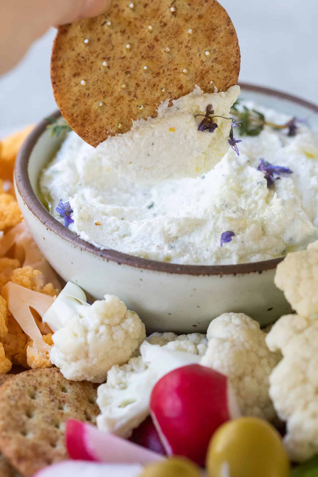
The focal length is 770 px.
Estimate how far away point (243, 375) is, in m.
0.222
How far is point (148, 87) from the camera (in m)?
0.244
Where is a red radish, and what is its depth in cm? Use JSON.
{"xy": [191, 409], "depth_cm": 20.8}
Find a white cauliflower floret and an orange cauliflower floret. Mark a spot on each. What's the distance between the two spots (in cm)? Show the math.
White cauliflower floret: at (242, 361), depth ~ 22.3 cm
Orange cauliflower floret: at (32, 280), depth ~ 27.1 cm
Offset across the image ~ 7.2 cm
Depth offset = 27.1 - 22.3 = 4.8 cm
Total distance = sqrt(offset across the image**2 + depth offset**2) = sqrt(7.2**2 + 4.8**2) = 8.7 cm
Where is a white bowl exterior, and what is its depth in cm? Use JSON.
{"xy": [160, 286], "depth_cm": 23.6}
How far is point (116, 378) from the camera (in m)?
0.234
